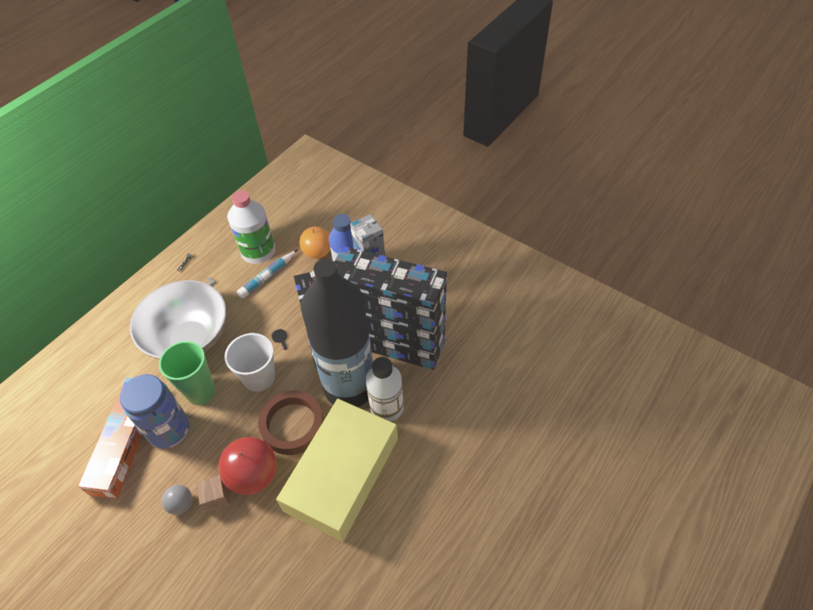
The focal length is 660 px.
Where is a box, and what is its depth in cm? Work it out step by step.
Location: (338, 469)
Opposite edges: (308, 523), (367, 412)
Apparent span = sqrt((367 - 308)^2 + (523 - 412)^2) = 126 px
True span: about 18.1 cm
Distance = focal length * true span / apparent span = 660 * 18.1 / 126 = 94.8 cm
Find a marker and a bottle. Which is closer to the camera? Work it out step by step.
Marker: pixel (264, 275), depth: about 121.6 cm
Bottle: pixel (384, 389), depth: about 97.5 cm
Comparison: 97.5 < 121.6
Closer to the camera: bottle
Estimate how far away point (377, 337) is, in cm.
108.1
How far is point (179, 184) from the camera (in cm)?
147.6
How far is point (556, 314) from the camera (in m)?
1.165
